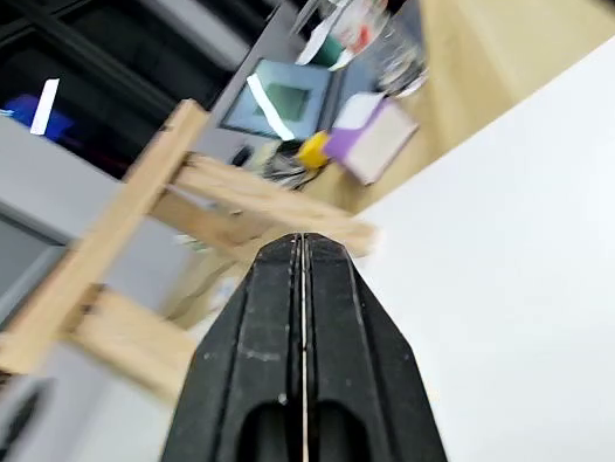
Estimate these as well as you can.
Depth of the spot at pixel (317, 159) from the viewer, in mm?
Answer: approximately 701 millimetres
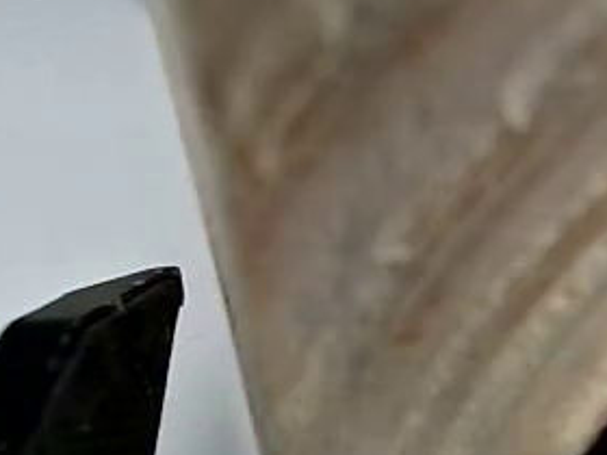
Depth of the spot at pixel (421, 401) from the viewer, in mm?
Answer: approximately 58 millimetres
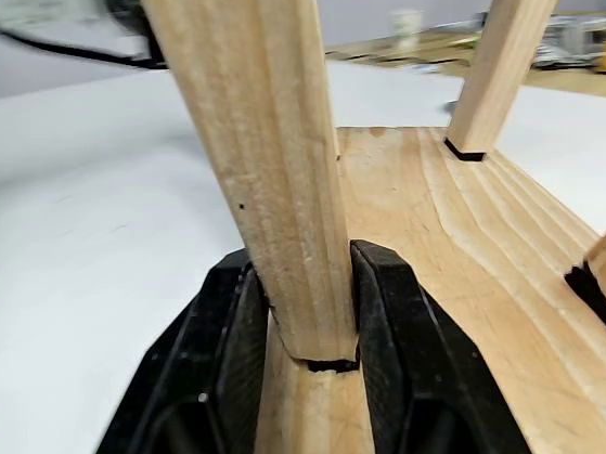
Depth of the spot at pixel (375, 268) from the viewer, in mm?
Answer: approximately 75 millimetres
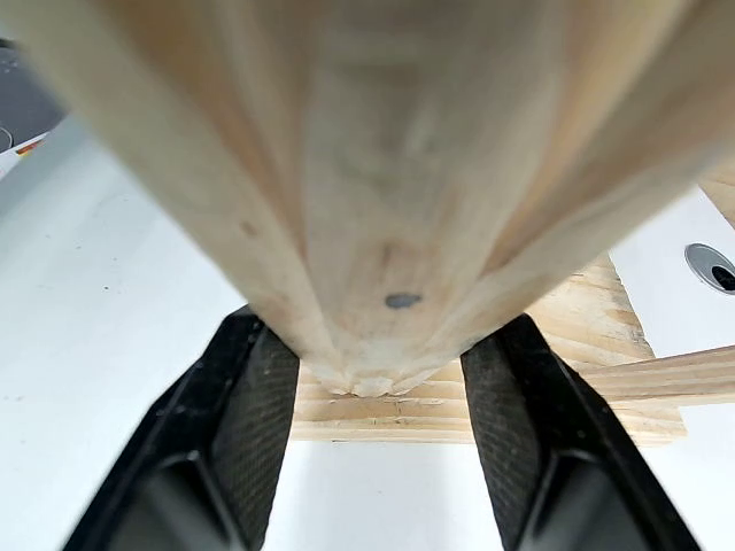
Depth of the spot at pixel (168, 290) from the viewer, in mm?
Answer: approximately 210 millimetres
